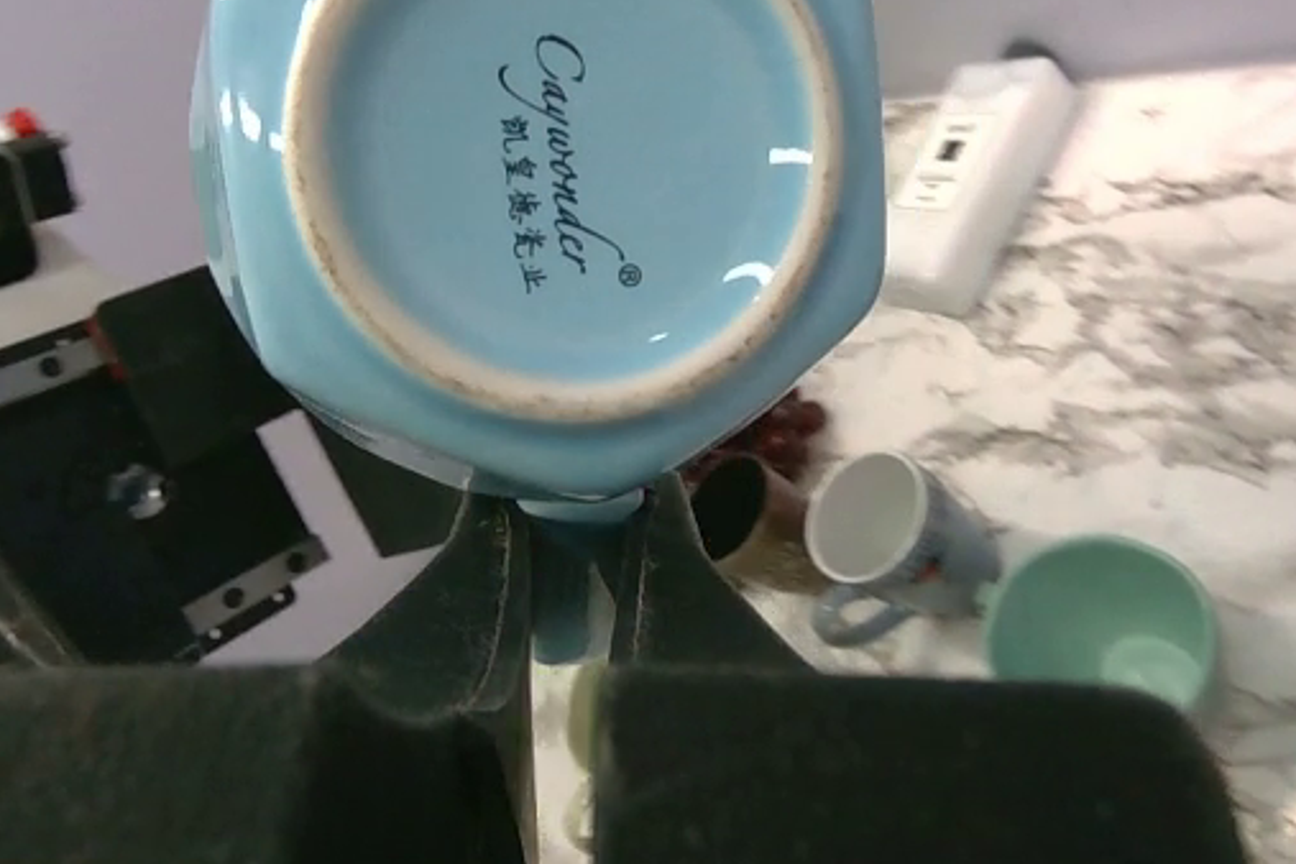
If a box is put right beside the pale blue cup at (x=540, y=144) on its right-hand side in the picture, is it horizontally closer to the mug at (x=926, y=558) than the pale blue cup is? yes
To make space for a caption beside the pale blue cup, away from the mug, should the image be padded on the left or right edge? left
